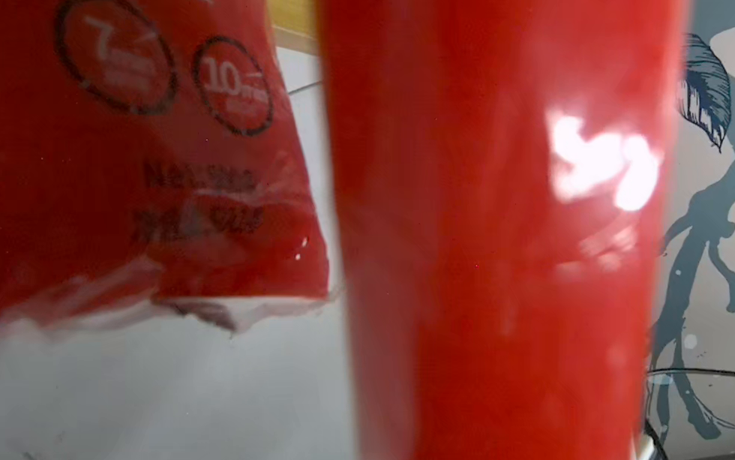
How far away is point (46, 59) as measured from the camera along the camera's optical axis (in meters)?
0.09

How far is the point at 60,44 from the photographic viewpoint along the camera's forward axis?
0.285 feet

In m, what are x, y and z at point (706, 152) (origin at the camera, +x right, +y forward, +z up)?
(0.366, 0.477, 0.074)

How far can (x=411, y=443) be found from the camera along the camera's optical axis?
0.07m

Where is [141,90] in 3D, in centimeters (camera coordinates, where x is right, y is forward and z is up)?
(-3.8, 9.6, 2.3)

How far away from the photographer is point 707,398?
0.60 meters

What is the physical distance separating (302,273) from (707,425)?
69.9 cm

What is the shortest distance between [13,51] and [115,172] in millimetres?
20

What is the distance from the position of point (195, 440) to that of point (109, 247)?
24.8 cm

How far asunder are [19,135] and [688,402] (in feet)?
2.41

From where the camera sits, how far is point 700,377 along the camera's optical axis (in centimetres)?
58.9

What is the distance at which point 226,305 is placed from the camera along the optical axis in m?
0.12

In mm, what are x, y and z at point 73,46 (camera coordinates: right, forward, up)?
(-44, 88, 28)

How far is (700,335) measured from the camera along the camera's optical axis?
0.57m

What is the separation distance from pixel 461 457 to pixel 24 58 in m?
0.08

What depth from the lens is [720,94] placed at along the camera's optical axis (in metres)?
0.45

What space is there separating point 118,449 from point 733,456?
2.283ft

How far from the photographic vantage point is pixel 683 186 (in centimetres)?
50.4
